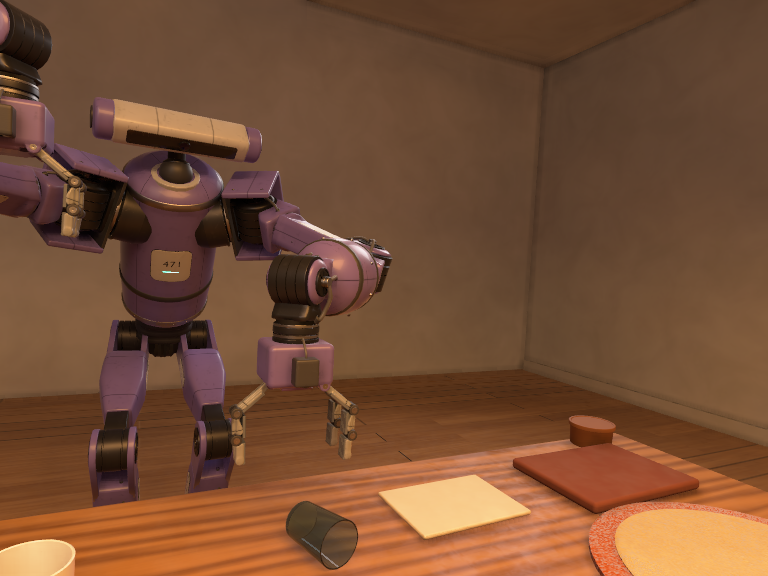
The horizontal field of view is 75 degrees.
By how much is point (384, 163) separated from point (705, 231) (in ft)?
7.074

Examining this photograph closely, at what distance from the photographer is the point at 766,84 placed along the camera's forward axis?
278.6cm

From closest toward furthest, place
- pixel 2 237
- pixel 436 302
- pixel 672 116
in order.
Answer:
pixel 2 237
pixel 672 116
pixel 436 302

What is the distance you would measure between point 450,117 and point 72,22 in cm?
255.7

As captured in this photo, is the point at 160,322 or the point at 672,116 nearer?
the point at 160,322

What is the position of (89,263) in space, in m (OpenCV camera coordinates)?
(-1.740, -0.145, 2.966)

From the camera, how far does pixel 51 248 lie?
113.36 inches

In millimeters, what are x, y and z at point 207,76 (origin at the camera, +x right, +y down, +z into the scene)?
(-1116, -1338, 3176)

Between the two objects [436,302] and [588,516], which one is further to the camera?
[436,302]

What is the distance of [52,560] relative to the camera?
56.0 centimetres

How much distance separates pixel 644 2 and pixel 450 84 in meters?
1.379

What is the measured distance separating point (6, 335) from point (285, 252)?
1.659 metres

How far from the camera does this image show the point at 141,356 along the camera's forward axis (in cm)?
131.0

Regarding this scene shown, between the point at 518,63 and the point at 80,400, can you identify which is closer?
the point at 80,400

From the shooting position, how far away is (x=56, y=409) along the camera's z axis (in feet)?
8.833

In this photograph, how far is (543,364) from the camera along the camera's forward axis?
13.975 ft

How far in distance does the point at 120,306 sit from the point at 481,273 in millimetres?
2690

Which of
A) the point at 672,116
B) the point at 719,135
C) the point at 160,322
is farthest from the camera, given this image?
the point at 672,116

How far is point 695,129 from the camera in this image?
3138mm

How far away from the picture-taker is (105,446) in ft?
3.512

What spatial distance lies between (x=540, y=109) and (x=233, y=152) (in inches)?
152.19

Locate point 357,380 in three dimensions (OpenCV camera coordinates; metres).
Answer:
(-0.196, 0.684, 3.712)

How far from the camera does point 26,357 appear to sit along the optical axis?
9.395ft
